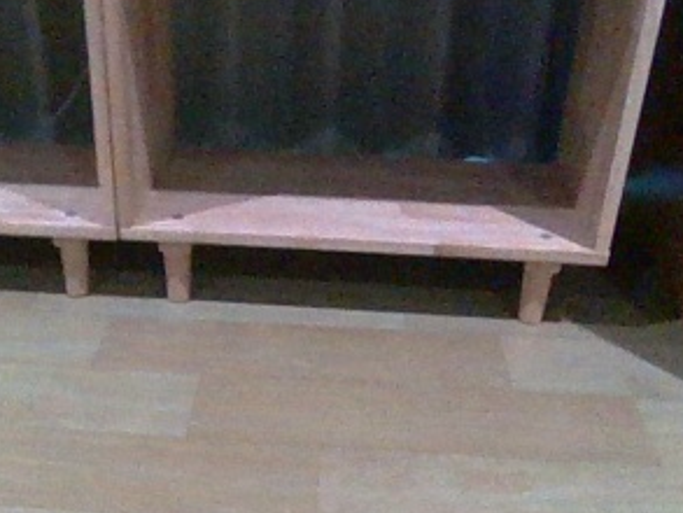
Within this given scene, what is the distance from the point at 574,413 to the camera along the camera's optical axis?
1.027 m

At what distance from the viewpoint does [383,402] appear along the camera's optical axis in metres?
1.029

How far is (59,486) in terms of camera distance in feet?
2.873

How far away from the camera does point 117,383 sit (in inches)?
40.48

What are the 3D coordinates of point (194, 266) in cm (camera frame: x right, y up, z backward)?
(-20.2, -1.5, -126.6)

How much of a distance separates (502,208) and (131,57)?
19.85 inches

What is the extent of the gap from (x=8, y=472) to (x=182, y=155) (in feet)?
1.951

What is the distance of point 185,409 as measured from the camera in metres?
0.994

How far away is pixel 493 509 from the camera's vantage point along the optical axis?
888 mm

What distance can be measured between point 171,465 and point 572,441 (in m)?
0.419

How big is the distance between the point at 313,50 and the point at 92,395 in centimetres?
59.5

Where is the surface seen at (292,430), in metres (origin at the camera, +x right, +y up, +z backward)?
(-0.052, -0.185, -0.974)

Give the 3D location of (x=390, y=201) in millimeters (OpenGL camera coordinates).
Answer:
(61, 69, -1237)

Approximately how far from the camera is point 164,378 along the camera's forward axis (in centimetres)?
103.9

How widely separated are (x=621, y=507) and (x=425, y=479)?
0.613 ft

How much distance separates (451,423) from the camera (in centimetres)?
100.3

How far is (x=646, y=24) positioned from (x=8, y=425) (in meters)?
0.783

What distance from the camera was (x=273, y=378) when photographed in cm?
105.2
